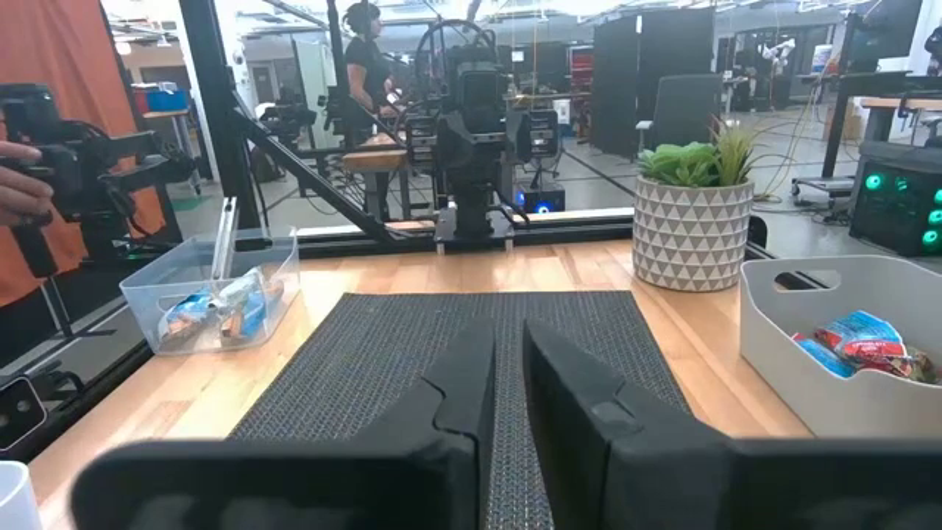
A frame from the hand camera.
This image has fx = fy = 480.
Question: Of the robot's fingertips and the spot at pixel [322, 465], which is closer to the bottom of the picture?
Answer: the spot at pixel [322, 465]

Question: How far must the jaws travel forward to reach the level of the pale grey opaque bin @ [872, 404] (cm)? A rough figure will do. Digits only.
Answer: 13

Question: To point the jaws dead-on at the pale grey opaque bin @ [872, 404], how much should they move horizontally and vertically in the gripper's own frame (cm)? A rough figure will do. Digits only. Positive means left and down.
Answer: -23, 12

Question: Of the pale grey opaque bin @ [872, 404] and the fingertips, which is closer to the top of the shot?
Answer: the fingertips

